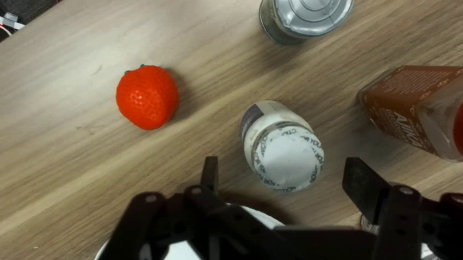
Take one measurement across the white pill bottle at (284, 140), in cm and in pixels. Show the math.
Physical size ≈ 4.4 cm
Edges: (251, 170), (307, 122)
Size in the image = √((307 − 251)² + (170 − 122)²) = 74 px
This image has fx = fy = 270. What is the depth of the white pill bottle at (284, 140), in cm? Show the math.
Depth = focal length × physical size ÷ size in the image = 270 × 4.4 ÷ 74 = 16.1 cm
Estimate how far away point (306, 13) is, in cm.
14.6
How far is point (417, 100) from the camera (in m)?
0.158
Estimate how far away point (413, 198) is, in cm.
11.2
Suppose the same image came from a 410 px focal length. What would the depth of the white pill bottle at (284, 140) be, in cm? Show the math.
Depth = focal length × physical size ÷ size in the image = 410 × 4.4 ÷ 74 = 24.4 cm
